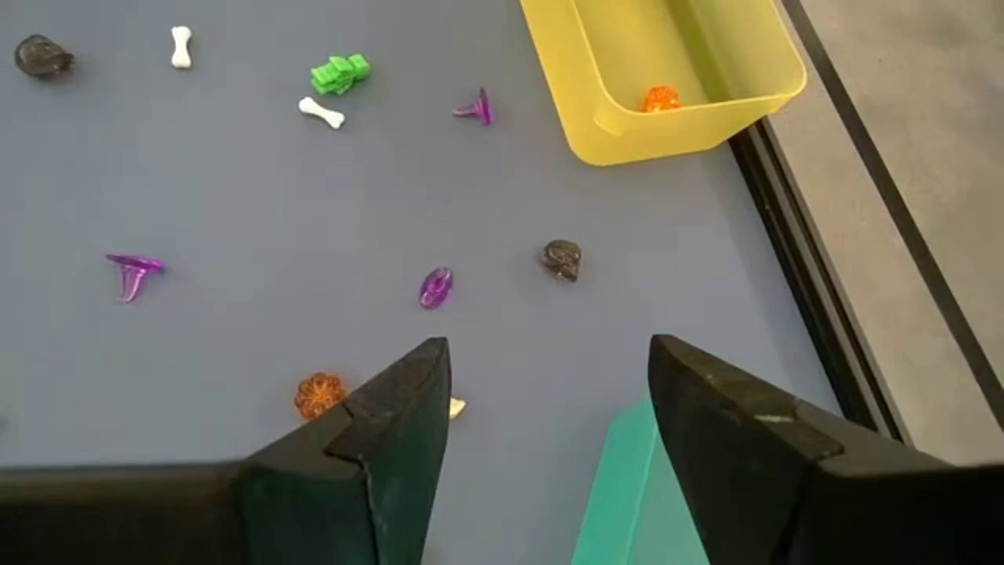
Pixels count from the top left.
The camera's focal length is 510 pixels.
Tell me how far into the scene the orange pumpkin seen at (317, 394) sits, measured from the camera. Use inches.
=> Estimated at 9.5 inches.
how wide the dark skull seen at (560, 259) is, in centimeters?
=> 2.2 centimeters, roughly.
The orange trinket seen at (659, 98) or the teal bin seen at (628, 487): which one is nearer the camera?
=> The teal bin is closer to the camera.
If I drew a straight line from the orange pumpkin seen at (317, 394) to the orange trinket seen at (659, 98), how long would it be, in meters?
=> About 0.271 meters apart.
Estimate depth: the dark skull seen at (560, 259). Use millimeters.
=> Maybe 283 millimeters.
